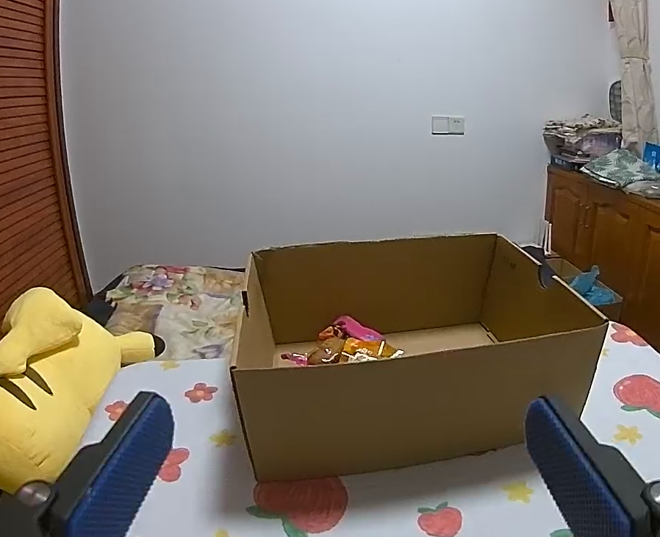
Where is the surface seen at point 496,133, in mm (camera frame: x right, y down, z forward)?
(788, -645, 1987)

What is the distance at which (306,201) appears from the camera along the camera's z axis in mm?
2050

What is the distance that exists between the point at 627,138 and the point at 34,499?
2199 mm

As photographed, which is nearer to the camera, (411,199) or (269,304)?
(269,304)

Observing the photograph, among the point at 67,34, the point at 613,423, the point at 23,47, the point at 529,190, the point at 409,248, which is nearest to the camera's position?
the point at 613,423

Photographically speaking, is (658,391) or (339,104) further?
(339,104)

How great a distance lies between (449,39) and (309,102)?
2.310ft

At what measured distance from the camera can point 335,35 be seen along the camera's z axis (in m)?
1.786

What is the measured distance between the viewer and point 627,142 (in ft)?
5.422

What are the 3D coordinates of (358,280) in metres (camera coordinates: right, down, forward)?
(0.031, 0.013, 0.497)

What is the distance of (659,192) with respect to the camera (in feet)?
4.447

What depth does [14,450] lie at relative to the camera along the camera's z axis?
42.0 cm

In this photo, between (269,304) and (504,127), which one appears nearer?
(269,304)

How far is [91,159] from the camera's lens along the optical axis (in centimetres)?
188.3

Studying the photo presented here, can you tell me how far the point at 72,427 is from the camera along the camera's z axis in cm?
53.5

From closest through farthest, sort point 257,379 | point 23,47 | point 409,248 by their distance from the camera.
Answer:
point 257,379
point 409,248
point 23,47

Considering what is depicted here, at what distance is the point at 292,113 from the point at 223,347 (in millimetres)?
1234

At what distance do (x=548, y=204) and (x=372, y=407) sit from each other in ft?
6.998

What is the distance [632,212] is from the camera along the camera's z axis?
4.710 ft

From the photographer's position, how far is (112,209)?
6.496 ft

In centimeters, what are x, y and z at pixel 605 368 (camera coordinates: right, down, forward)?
(30.2, 11.0, 42.2)

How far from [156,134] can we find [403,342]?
1.763 m

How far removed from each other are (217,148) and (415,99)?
2.993ft
